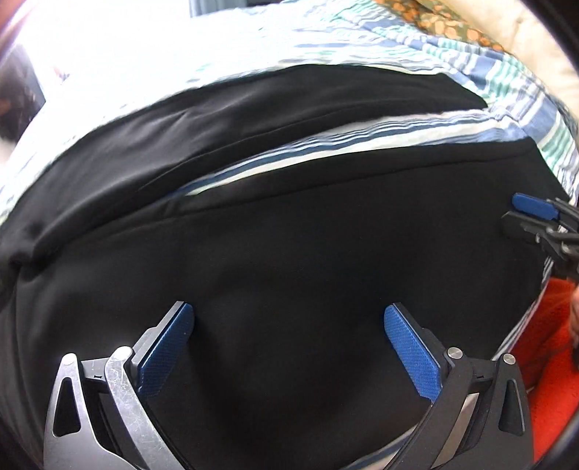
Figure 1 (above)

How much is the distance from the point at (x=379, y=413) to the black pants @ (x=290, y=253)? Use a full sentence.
The distance of the point at (x=379, y=413) from the black pants @ (x=290, y=253) is about 9.6 centimetres.
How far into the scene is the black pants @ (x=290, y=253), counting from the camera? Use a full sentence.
Relative to the camera, the black pants @ (x=290, y=253) sit at a depth of 11.4 centimetres.
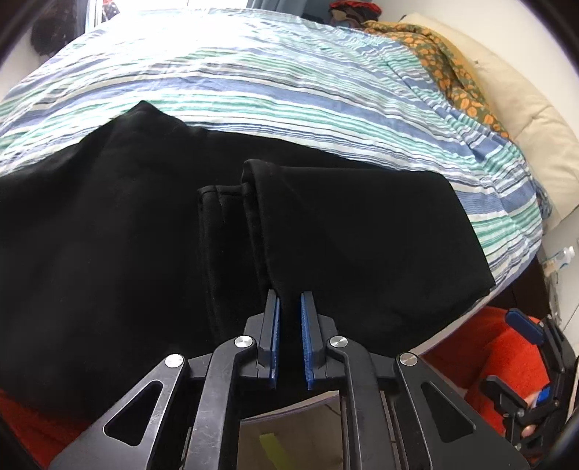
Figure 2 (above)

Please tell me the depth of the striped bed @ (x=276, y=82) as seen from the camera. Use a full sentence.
The striped bed @ (x=276, y=82) lies at roughly 31.4 centimetres from the camera.
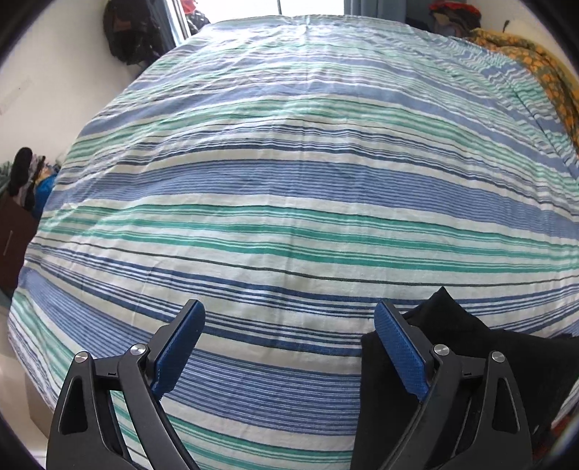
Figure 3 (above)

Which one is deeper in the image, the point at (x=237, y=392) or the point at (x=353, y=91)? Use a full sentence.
For the point at (x=353, y=91) versus the point at (x=237, y=392), the deeper object is the point at (x=353, y=91).
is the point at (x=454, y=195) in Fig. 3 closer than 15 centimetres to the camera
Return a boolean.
False
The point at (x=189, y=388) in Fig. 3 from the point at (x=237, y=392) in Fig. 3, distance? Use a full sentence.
The distance from the point at (x=189, y=388) in Fig. 3 to the point at (x=237, y=392) in Fig. 3 is 3.8 centimetres.
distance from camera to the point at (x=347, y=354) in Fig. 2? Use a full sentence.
The photo places the point at (x=347, y=354) in Fig. 2 at a depth of 6.8 centimetres.
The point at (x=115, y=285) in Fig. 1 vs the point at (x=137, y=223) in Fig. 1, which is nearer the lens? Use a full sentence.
Of the point at (x=115, y=285) in Fig. 1 and the point at (x=137, y=223) in Fig. 1, the shallower in depth is the point at (x=115, y=285) in Fig. 1.
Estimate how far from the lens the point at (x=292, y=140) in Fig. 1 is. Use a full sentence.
Measured from the camera, the point at (x=292, y=140) in Fig. 1 is 17.2 centimetres away.
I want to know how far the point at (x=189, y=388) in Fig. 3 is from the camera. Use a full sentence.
The point at (x=189, y=388) in Fig. 3 lies at roughly 12.7 centimetres from the camera.
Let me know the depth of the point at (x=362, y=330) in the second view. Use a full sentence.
From where the picture was taken, the point at (x=362, y=330) in the second view is about 13.7 centimetres away.
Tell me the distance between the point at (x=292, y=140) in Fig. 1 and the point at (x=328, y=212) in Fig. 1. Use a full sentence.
Taking depth into account, the point at (x=292, y=140) in Fig. 1 and the point at (x=328, y=212) in Fig. 1 are 8.0 centimetres apart.
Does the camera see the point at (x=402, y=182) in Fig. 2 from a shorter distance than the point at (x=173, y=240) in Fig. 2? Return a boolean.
False
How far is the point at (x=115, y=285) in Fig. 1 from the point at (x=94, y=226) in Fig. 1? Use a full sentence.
Taking depth into account, the point at (x=115, y=285) in Fig. 1 and the point at (x=94, y=226) in Fig. 1 are 6.0 centimetres apart.
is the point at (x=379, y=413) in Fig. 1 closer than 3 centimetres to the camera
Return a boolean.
False
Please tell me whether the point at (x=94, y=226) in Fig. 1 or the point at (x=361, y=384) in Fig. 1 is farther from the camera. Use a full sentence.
For the point at (x=94, y=226) in Fig. 1 versus the point at (x=361, y=384) in Fig. 1, the deeper object is the point at (x=94, y=226) in Fig. 1.
